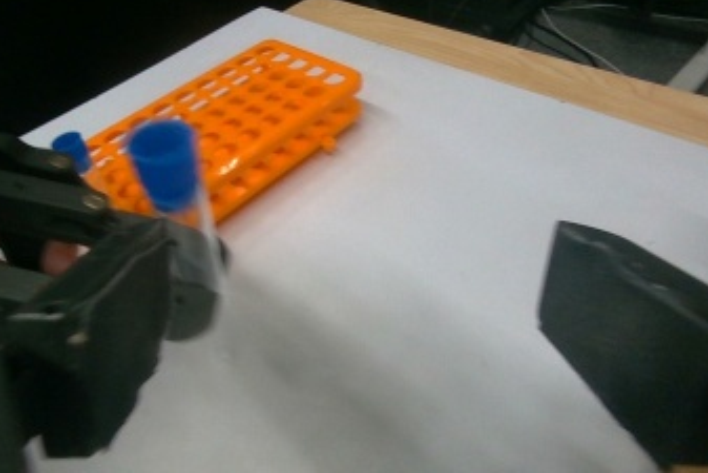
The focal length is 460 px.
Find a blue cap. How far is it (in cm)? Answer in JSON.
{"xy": [164, 141], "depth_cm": 10.7}
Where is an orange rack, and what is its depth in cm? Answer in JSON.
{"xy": [269, 108], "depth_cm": 35.5}
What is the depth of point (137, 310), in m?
0.080
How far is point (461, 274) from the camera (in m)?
0.287
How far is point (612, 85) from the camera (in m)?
0.423
